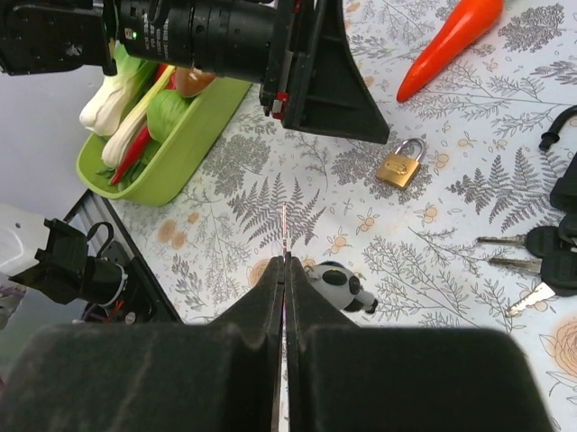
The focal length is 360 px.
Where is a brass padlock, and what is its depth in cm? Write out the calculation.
Position in the image: (398, 171)
Endpoints: (391, 154), (418, 171)
Span in pixels = sqrt((418 - 391)^2 + (171 - 154)^2) = 32 px
Actual span ≈ 3.4 cm
Depth = focal length * actual span / span in pixels = 360 * 3.4 / 32 = 38.2 cm
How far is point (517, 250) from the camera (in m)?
0.28
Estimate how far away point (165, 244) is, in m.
0.53
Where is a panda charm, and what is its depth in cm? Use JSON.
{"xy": [335, 283], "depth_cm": 17.2}
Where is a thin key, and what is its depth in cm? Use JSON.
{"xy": [542, 240], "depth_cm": 27.0}
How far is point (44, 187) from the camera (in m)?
0.70
